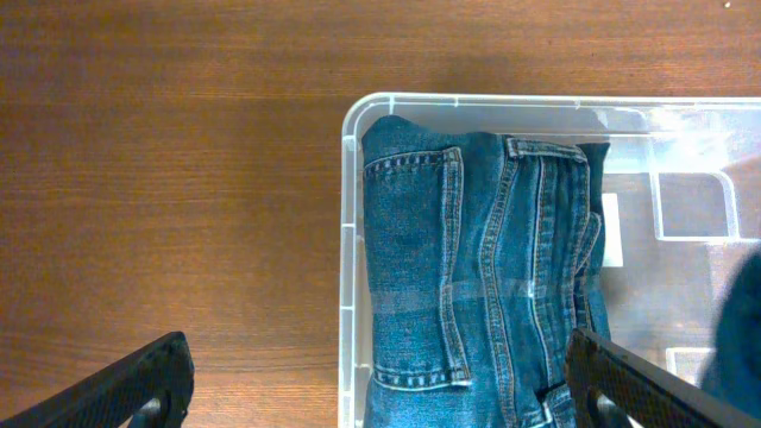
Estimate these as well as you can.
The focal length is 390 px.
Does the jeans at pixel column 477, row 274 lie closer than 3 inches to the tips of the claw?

no

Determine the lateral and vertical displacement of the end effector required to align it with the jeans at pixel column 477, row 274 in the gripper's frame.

right 2.6 inches, then down 3.2 inches

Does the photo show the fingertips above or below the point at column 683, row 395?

above

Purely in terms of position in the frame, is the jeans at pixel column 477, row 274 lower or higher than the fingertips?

higher

